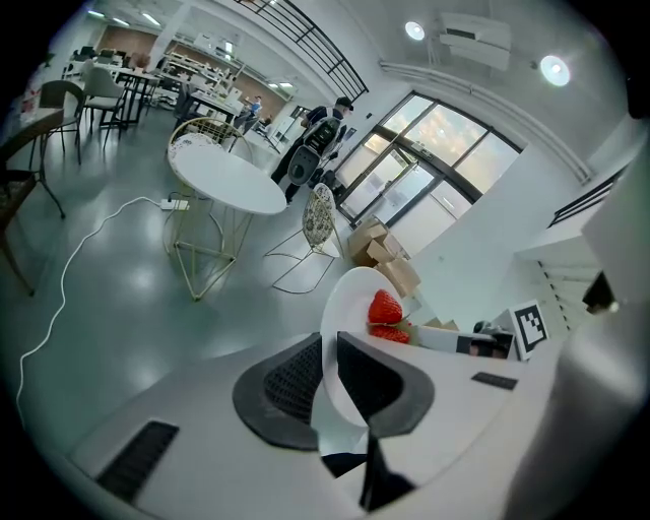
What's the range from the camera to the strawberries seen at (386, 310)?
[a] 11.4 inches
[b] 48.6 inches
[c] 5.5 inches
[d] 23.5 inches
[c] 5.5 inches

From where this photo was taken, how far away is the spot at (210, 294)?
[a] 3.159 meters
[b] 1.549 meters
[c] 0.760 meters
[c] 0.760 meters

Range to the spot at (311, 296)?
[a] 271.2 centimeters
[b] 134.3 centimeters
[b] 134.3 centimeters

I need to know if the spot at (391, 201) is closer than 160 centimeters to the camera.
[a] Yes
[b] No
[b] No

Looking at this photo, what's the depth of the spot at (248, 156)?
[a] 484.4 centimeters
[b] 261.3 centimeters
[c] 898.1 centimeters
[b] 261.3 centimeters

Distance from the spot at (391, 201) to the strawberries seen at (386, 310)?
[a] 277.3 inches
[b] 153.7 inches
[b] 153.7 inches

